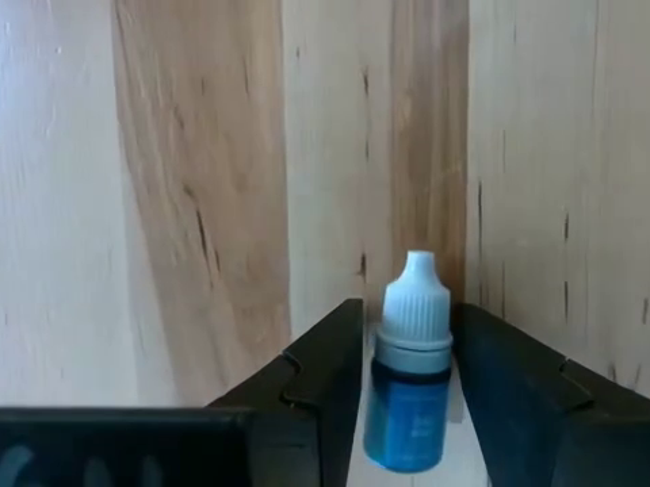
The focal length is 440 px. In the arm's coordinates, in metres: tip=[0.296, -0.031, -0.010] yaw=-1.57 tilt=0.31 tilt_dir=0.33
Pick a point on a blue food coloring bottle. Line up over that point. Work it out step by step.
Blue food coloring bottle: pixel (408, 386)
Going straight down, the gripper lands at: (418, 324)
Error right in the image: about -0.001 m
Error up in the image: about -0.007 m
Image right, in the arm's axes = (cos(yaw), sin(yaw)) = (cos(-1.57), sin(-1.57)) = (0.001, -1.000)
Image up, in the arm's axes = (-sin(yaw), cos(yaw)) = (1.000, 0.001)
Move = error right * image right + error up * image up = -0.001 * (0.001, -1.000) + (-0.007) * (1.000, 0.001) = (-0.007, 0.001) m
Target = tip + move = (0.296, -0.031) + (-0.007, 0.001) = (0.289, -0.030) m
Length of the move = sqrt((-0.007)^2 + 0.001^2) = 0.007 m
Lined up before moving (within 0.02 m)? 0.007 < 0.02, so yes
